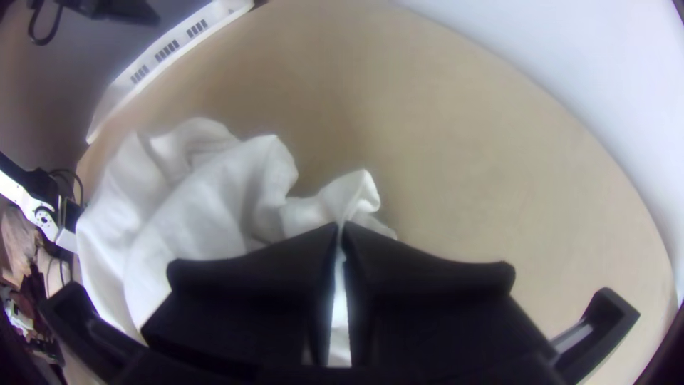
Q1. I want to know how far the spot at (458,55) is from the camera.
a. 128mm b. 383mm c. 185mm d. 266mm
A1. d.

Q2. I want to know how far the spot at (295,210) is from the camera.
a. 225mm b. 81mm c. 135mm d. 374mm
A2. c.

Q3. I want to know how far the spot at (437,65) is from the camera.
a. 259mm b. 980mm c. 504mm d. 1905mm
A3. a.

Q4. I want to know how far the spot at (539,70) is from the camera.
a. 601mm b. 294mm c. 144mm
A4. b.

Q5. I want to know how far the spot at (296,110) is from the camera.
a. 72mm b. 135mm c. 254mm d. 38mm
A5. c.

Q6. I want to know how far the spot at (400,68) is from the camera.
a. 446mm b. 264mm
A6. b.

